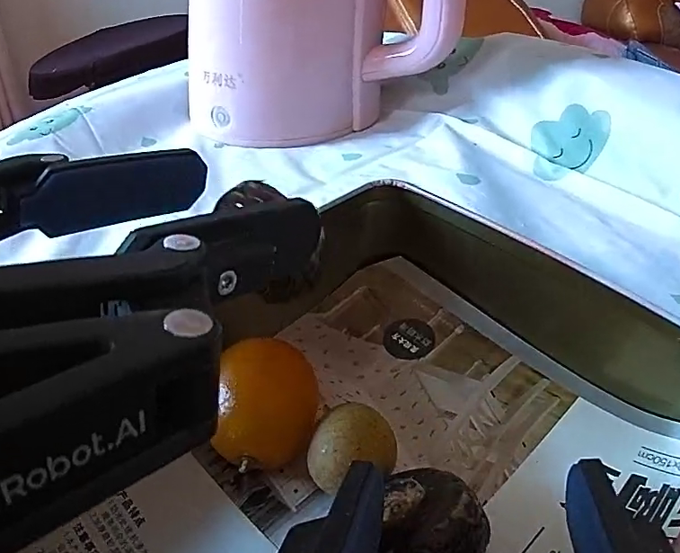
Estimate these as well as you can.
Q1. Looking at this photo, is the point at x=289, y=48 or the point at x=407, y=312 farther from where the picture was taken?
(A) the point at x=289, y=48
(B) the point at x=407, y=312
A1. (A)

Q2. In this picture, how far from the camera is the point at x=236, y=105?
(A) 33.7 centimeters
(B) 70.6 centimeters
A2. (A)

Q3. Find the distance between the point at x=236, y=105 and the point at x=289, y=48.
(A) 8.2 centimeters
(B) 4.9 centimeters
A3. (B)

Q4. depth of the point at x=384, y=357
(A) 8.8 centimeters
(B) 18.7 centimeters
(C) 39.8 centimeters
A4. (B)

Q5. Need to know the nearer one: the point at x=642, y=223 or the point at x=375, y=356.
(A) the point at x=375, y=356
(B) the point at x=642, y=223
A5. (A)

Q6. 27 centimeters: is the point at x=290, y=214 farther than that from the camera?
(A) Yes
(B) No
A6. (B)

